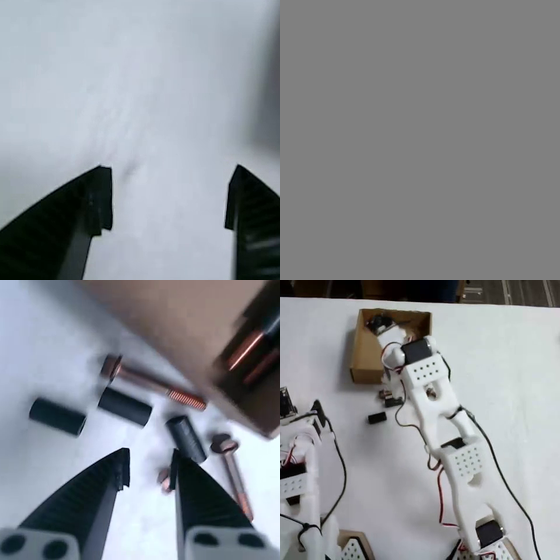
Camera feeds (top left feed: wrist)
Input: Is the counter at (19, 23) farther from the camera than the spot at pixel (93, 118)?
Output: yes
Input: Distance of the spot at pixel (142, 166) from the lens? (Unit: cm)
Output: 21.2 centimeters
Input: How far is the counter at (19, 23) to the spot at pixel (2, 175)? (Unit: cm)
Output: 10.4 centimeters
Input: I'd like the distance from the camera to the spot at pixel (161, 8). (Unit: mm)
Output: 276 millimeters
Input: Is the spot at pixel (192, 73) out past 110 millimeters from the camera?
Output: yes
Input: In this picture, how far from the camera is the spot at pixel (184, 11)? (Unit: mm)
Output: 275 millimeters
